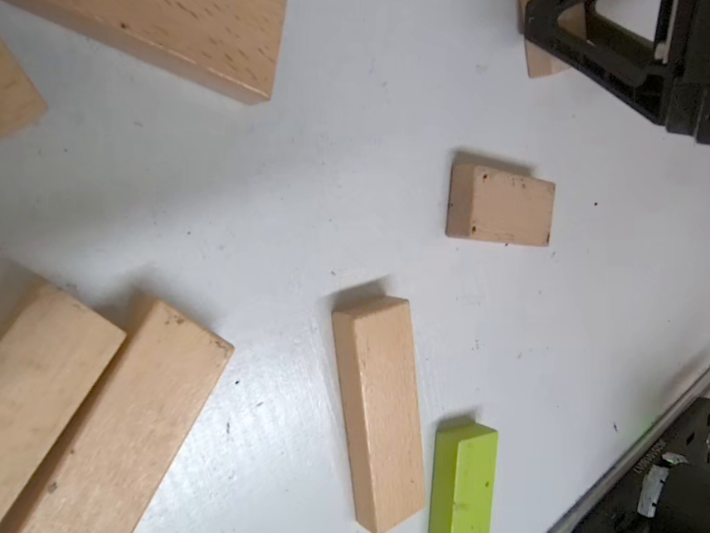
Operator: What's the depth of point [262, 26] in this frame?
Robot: about 17 cm
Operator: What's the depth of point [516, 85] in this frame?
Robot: about 27 cm
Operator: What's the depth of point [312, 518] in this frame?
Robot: about 21 cm
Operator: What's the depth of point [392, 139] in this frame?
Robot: about 22 cm
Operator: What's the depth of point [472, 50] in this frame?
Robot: about 25 cm
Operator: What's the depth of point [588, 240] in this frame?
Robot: about 32 cm
